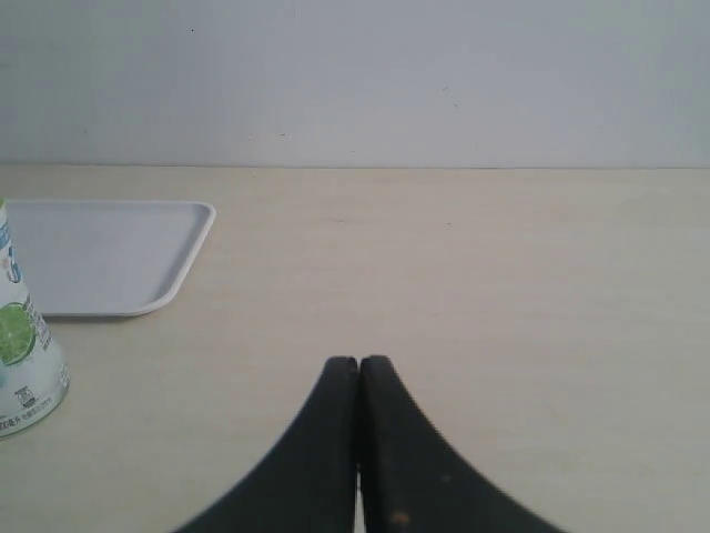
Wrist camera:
Q1. Relative to the gripper, how far over to the left or right is the bottle seen at 26,345?
A1. Left: 19.5 cm.

Q2. how far is the bottle seen at 26,345 in front of gripper along the direction its pointing
A2. 19.0 cm.

